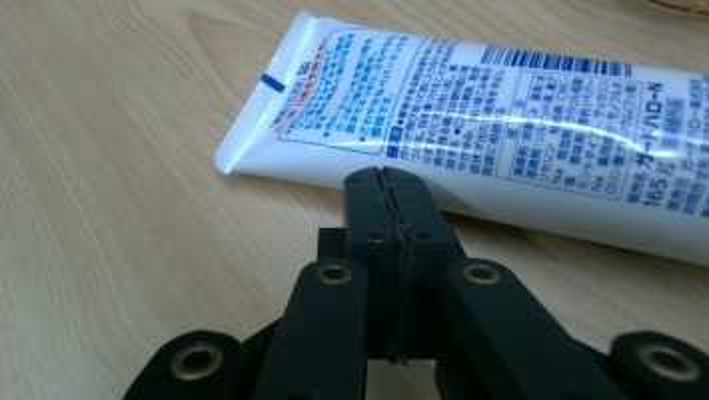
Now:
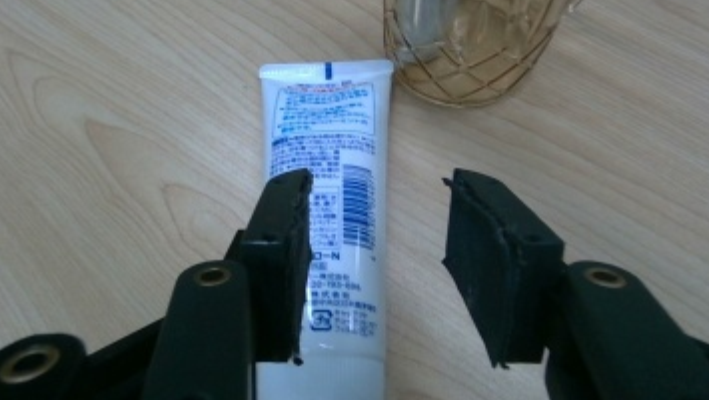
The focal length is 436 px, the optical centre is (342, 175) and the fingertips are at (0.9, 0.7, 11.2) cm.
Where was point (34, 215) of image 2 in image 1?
[121, 117]
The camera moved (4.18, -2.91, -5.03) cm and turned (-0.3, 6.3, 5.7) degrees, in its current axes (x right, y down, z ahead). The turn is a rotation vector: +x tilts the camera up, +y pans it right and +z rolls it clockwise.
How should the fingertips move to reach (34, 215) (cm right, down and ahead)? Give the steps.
Match in image 1: (121, 117)
Lens distortion: small
Corrected for the turn = (121, 117) rotated by (0.3, -6.3, -5.7) degrees = (52, 137)
Shift in y = 137 - 215 = -78 px
Pixels from centre = 137 - 175 = -38 px
Depth = (focal length * move down - pixels from centre * move ahead) / shift = (436 * (-2.91) - (-38) * (-5.03)) / (-78) = (-1268.76 - 191.14) / (-78) = -1459.9 / (-78) = 18.7 cm
Right of the camera ~ -13.4 cm
Down from the camera ~ 1.7 cm
Offset = (right, down, depth) - fingertips = (-13.4, 1.7, 18.7) - (0.9, 0.7, 11.2) = (-14.3, 1.0, 7.5) cm
Between the fingers? no
